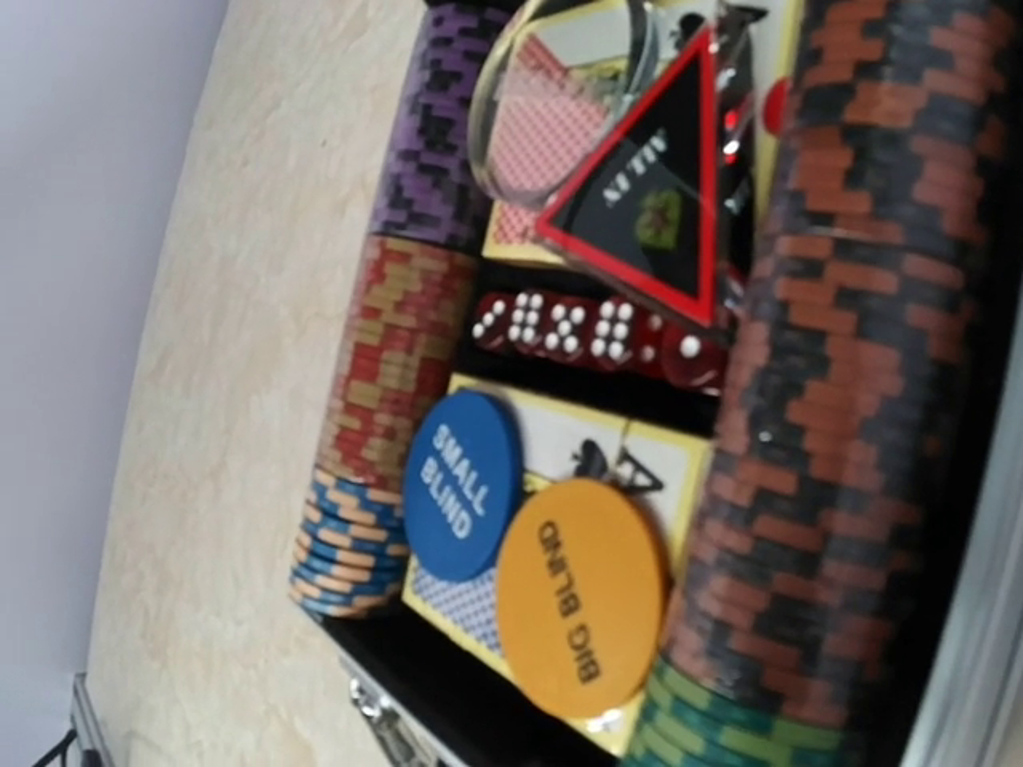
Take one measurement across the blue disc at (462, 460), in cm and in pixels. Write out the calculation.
Actual size ~ 4.7 cm
Edges: (462, 390), (462, 580)
Apparent size = 580 - 390 = 190 px
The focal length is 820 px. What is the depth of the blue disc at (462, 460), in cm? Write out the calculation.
Distance from the camera = focal length * actual size / apparent size = 820 * 4.7 / 190 = 20.3 cm
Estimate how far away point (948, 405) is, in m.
0.104
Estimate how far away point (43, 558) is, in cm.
66.3
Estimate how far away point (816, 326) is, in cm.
11.1
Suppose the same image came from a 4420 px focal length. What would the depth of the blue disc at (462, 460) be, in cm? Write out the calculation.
Distance from the camera = focal length * actual size / apparent size = 4420 * 4.7 / 190 = 109.3 cm
